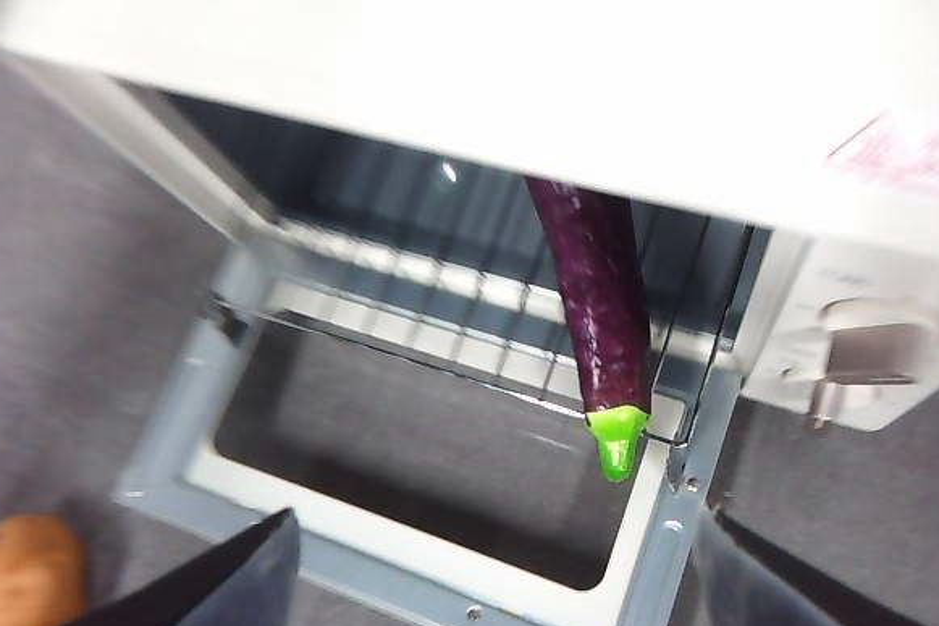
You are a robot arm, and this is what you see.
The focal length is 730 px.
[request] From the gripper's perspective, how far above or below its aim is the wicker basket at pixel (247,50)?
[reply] I can't see the wicker basket here.
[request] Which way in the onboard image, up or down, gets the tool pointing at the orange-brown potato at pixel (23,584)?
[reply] Needs to go down.
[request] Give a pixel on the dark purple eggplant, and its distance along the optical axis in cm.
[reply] (597,309), 29.3 cm
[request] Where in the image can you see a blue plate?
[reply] I can't spot any blue plate.
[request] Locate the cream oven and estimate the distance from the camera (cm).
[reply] (461,67), 22.8 cm
